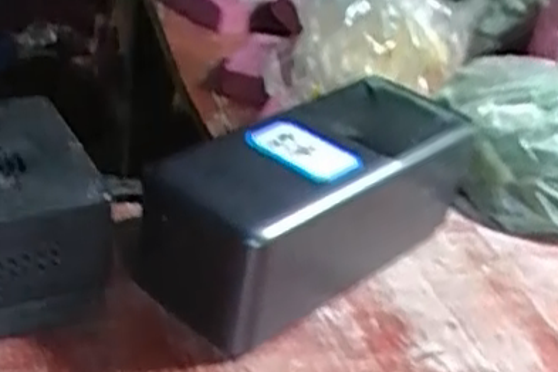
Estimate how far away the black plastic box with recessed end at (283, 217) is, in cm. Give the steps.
Edges: (145, 291), (459, 112)
Real size ≈ 13.0 cm
Size in the image = √((459 − 145)² + (291 − 112)²) = 361 px
Focal length ≈ 830 px
Depth = focal length × real size ÷ size in the image = 830 × 13.0 ÷ 361 = 29.9 cm
